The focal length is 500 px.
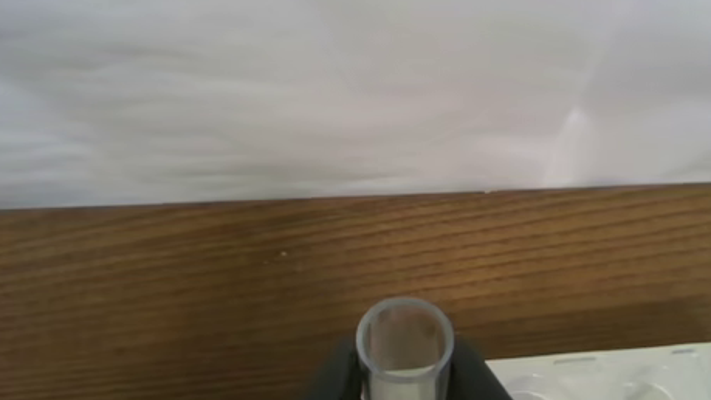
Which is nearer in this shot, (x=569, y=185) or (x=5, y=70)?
(x=5, y=70)

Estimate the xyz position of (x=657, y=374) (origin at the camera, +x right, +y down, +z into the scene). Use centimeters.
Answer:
(12.8, 7.4, 20.2)

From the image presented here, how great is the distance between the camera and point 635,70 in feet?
0.775

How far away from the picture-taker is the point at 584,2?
20.9cm

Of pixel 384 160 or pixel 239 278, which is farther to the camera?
pixel 384 160

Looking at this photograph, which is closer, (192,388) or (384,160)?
(192,388)

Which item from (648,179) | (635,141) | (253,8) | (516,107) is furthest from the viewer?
(648,179)

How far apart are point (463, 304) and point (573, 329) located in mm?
53

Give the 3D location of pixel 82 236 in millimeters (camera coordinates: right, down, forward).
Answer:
(-139, 18, 270)

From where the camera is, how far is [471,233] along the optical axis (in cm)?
27.0

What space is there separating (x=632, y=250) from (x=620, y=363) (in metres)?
0.076

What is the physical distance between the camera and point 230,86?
0.233 meters

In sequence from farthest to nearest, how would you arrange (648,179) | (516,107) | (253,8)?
1. (648,179)
2. (516,107)
3. (253,8)

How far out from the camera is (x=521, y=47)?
225 mm

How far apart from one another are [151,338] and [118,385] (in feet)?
0.072

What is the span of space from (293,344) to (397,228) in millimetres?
82

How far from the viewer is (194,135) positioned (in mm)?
254

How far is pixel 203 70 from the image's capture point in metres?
0.226

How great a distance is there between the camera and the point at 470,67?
232mm

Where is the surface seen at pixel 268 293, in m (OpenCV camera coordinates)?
(-0.041, 0.045, 0.246)

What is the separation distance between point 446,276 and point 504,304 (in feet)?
0.102

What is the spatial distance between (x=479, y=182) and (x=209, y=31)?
164mm

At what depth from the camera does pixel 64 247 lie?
0.871 ft
